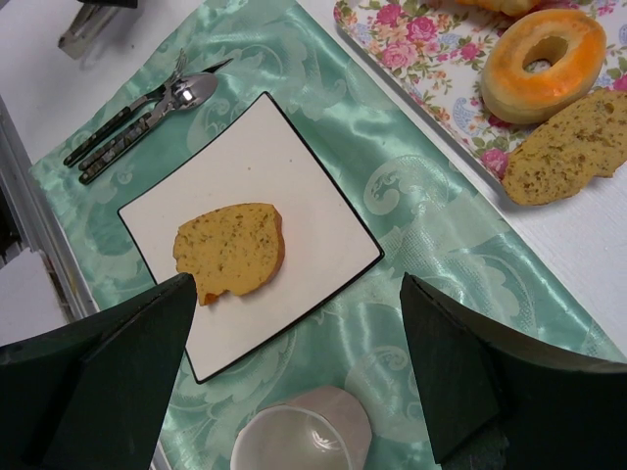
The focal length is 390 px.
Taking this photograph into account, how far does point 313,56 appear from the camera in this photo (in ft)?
1.335

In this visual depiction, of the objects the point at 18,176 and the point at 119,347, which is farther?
the point at 18,176

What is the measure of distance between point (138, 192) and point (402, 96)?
0.314 metres

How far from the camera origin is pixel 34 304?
464 mm

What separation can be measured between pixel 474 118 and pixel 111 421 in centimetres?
36.4

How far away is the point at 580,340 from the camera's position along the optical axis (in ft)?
0.968

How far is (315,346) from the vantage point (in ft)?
1.167

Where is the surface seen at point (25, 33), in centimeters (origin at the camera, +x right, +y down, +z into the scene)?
(-43.0, -31.0, 56.8)

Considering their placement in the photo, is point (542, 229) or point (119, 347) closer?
point (119, 347)

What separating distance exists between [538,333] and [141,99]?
0.491 m

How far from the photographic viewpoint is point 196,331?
1.233 feet

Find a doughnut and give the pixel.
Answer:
(543, 64)

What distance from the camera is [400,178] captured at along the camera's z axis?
0.356m

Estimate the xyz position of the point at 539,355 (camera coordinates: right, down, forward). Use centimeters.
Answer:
(4.5, 2.3, 7.5)

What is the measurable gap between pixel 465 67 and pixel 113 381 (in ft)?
1.277

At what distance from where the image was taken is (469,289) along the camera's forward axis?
0.325m

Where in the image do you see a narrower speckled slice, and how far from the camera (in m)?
(568, 147), 0.295 m

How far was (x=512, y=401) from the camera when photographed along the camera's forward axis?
7.2 cm

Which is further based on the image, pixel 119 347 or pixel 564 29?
pixel 564 29
